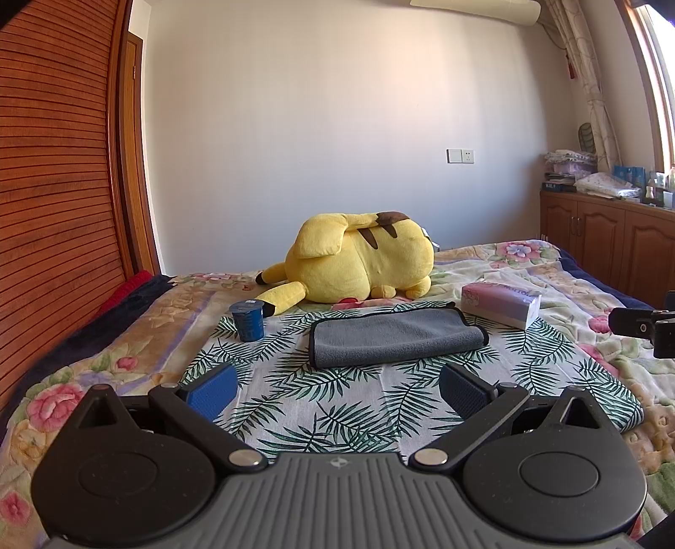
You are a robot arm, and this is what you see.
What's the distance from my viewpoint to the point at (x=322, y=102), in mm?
1492 mm
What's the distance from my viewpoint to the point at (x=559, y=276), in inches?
31.3 in
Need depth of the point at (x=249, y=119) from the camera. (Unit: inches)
59.5 in
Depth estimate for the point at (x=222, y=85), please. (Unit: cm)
142.6 cm
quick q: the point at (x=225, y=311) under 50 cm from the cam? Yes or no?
No
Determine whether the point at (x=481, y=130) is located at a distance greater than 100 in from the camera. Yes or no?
No
